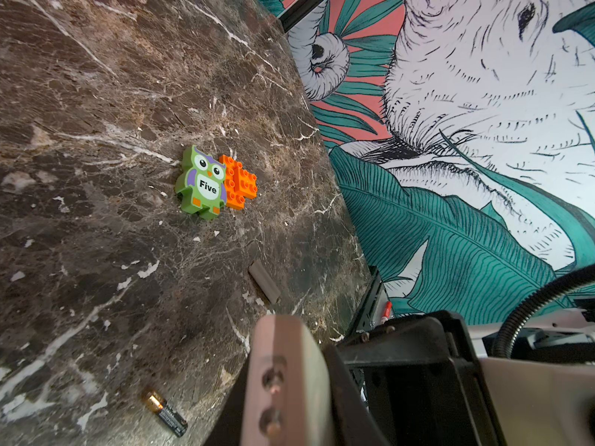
Hey, which is nearer the camera, the orange brick at (241, 183) or the green owl block at (202, 183)? the green owl block
Please give distance of the green owl block at (202, 183) from the orange brick at (241, 183). Report lengths in centimeters. ~6.0 cm
Of the spot at (8, 34) and the spot at (356, 95), which lies nearer to the camera? the spot at (8, 34)
camera to the spot at (68, 311) distance pls
Report lengths in centimeters. ~16.8 cm
Of the spot at (12, 222) and the spot at (372, 175), which sits deeper in the scene? the spot at (372, 175)
